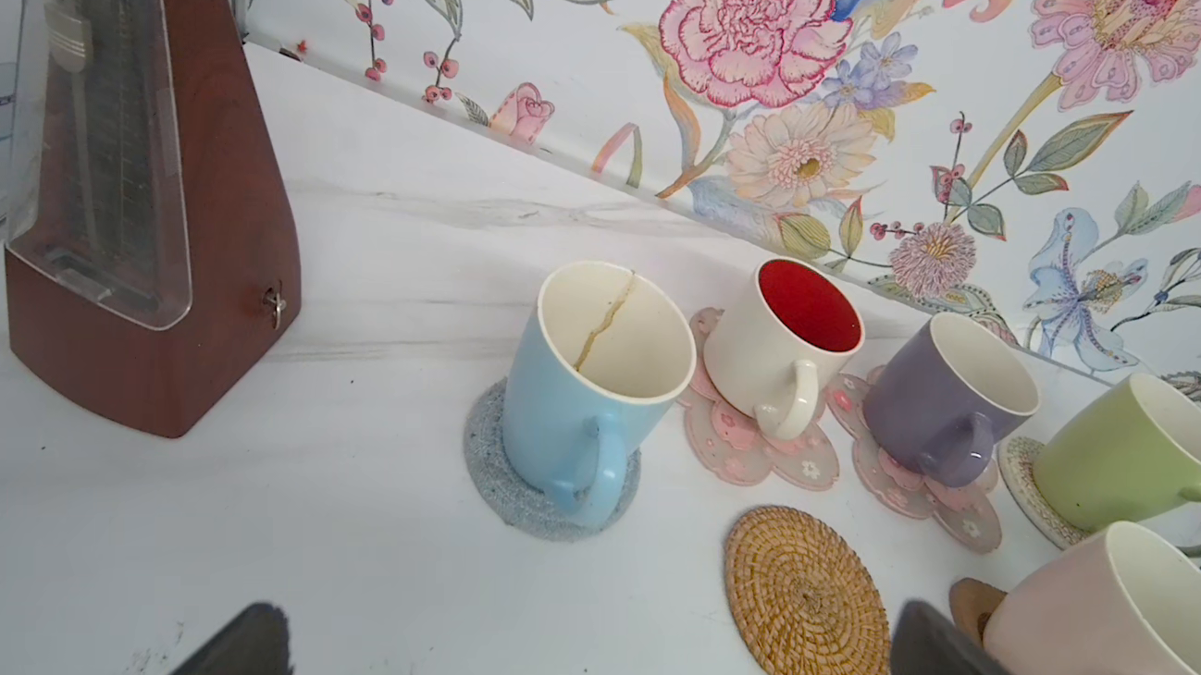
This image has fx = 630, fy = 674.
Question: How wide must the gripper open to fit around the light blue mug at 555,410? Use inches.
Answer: Roughly 2.8 inches.

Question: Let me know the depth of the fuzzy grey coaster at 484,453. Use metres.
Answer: I'd estimate 0.349 metres.

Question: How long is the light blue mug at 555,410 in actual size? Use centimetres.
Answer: Around 12.0 centimetres, longest side.

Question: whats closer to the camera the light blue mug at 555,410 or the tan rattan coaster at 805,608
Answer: That would be the light blue mug.

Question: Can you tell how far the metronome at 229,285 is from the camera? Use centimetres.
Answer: Roughly 29.4 centimetres from the viewpoint.

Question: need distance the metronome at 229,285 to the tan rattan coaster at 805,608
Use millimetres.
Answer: The distance is about 347 millimetres.

